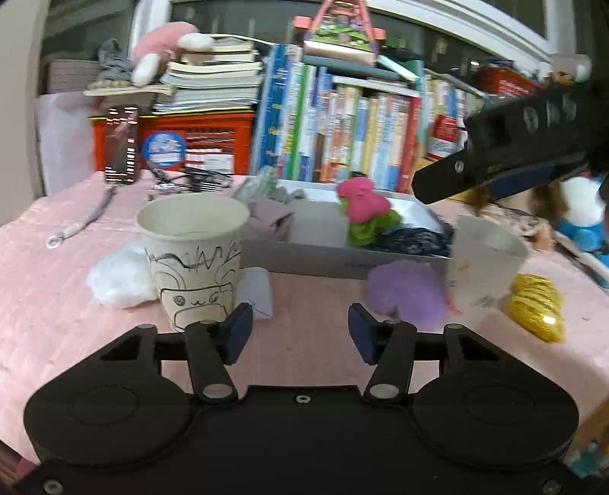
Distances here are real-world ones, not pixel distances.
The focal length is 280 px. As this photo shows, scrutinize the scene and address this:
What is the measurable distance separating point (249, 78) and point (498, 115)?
51.0 cm

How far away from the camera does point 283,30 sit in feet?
2.235

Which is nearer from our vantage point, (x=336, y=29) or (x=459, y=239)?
(x=459, y=239)

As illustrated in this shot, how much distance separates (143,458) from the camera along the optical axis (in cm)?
3.4

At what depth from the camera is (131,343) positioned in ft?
0.252

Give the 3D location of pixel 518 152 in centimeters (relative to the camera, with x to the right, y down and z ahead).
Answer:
(7.1, -2.9, 7.1)

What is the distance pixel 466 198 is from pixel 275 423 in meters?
0.727

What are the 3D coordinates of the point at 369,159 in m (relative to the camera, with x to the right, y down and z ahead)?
(0.155, -0.188, 0.633)

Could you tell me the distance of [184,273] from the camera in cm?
15.6

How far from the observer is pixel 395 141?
0.607 m

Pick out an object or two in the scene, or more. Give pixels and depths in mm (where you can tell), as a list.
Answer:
- fluffy purple pom-pom (409, 293): 226 mm
- crinkled pink cloth (46, 305)
- white cotton tuft (118, 282): 172 mm
- shallow grey tray (316, 259): 270 mm
- scribbled paper cup (194, 259): 153 mm
- pink-and-green felt flower (365, 213): 286 mm

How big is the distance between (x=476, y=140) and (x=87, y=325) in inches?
10.57

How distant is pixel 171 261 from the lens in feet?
0.494

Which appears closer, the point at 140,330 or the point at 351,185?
the point at 140,330

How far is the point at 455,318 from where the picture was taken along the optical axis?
0.222m

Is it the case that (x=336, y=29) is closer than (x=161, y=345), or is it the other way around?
(x=161, y=345)

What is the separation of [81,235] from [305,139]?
1.534 ft

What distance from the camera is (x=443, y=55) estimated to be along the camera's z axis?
27.93 inches
